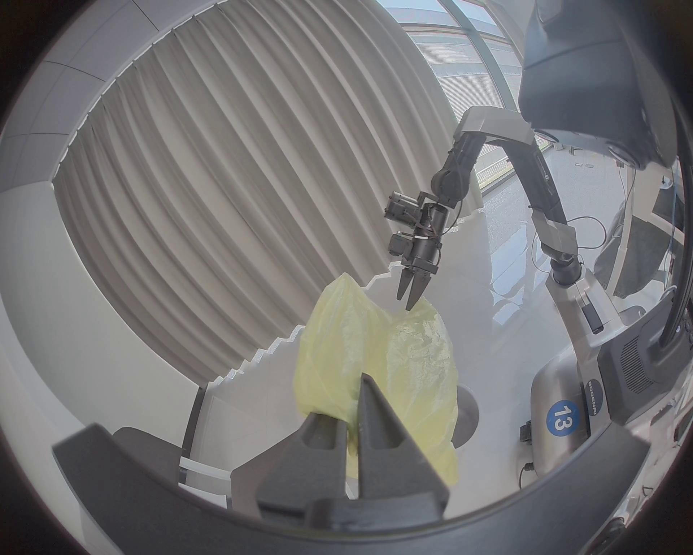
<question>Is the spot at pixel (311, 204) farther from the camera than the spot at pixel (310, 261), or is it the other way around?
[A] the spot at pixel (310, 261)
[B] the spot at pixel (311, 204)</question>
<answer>[A] the spot at pixel (310, 261)</answer>
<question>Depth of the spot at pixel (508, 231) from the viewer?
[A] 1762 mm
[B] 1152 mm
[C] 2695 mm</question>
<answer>[B] 1152 mm</answer>
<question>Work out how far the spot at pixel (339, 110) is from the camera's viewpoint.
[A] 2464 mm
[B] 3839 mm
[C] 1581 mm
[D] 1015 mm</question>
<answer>[D] 1015 mm</answer>
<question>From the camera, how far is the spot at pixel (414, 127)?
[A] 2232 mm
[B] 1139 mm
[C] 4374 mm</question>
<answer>[B] 1139 mm</answer>
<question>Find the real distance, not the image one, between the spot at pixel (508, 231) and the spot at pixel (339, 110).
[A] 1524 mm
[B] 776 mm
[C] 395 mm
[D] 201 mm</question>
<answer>[A] 1524 mm</answer>
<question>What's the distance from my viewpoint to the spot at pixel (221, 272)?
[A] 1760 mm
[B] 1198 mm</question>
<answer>[B] 1198 mm</answer>
